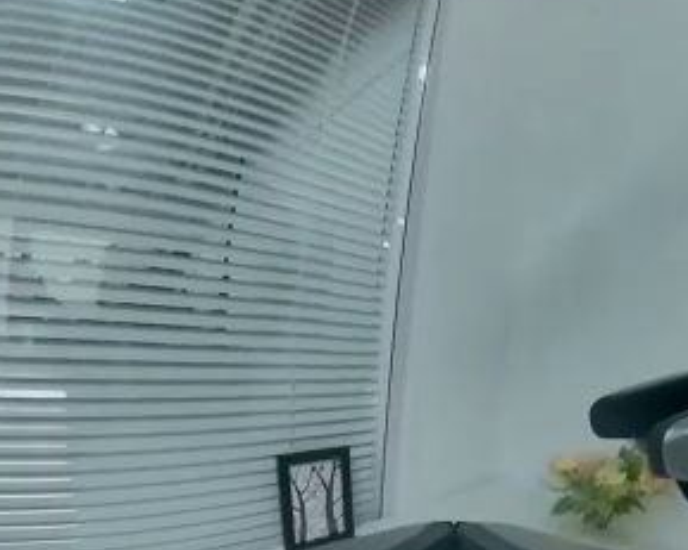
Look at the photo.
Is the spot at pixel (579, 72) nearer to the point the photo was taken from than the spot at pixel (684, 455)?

No.

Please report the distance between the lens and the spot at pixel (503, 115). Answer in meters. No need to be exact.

0.76

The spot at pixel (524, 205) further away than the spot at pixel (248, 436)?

Yes.

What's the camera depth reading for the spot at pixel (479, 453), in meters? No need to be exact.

0.67

